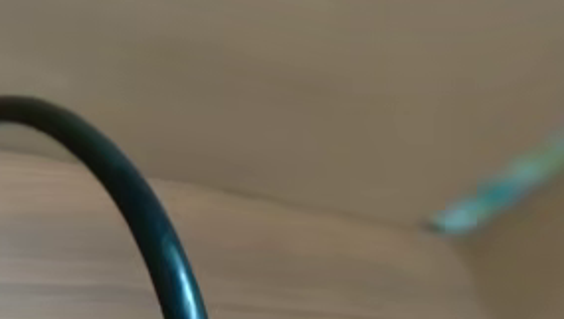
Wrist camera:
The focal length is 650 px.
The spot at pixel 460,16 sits 71.2 cm from the camera.
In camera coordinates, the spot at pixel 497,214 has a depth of 107.1 cm.
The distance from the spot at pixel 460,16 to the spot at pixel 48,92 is 43.3 cm.
